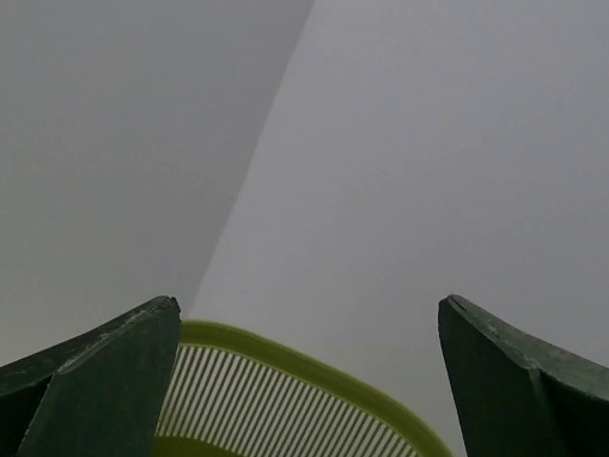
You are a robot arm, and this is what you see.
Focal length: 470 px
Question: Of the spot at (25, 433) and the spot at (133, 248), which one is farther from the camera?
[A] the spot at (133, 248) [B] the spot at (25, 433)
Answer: A

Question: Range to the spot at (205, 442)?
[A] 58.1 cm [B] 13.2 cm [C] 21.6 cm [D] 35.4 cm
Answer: D

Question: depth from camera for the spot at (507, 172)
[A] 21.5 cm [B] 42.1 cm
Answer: B

